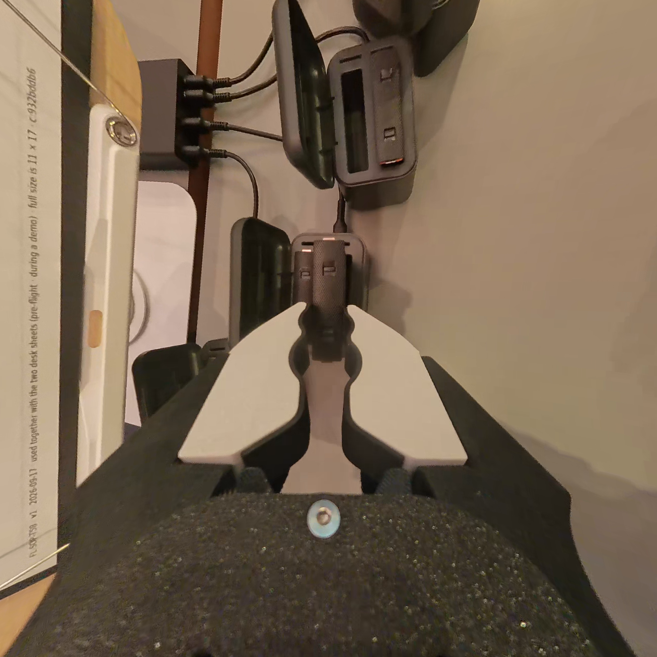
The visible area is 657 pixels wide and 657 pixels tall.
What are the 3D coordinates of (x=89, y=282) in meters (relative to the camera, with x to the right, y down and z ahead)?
(-0.117, -0.022, 0.134)

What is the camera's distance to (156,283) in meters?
0.250

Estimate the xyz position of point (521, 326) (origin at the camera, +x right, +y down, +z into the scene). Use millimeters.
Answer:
(134, -2, 192)

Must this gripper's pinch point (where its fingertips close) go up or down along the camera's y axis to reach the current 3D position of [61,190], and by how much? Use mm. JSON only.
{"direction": "up", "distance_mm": 52}

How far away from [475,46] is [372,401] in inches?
9.80

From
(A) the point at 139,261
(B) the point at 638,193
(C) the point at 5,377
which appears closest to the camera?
(C) the point at 5,377

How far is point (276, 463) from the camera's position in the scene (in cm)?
7.0

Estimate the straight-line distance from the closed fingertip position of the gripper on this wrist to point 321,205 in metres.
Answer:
0.113

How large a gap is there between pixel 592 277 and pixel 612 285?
0.041 feet

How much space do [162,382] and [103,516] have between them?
13.5 cm

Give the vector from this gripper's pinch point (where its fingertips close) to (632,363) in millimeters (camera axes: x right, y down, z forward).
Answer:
(198, 32, 36)

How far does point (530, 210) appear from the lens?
185 mm

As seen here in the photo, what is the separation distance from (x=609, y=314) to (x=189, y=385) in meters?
0.246

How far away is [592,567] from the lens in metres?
0.194

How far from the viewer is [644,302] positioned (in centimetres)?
17.5

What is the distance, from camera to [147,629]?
0.037 meters

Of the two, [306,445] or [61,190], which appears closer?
[306,445]

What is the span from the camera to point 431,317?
20.5 cm

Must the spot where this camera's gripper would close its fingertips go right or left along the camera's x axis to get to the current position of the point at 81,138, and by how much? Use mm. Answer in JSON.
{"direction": "left", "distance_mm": 112}

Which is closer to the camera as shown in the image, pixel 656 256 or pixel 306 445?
pixel 306 445

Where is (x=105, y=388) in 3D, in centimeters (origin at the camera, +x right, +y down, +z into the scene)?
(-11.0, 3.0, 13.6)

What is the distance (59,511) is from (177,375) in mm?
85

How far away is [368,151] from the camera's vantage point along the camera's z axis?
0.523 ft

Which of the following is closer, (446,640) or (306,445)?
(446,640)

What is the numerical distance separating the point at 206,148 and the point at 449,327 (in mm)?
246

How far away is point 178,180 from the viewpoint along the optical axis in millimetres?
240

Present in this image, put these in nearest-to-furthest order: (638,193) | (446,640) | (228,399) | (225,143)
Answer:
(446,640), (228,399), (638,193), (225,143)
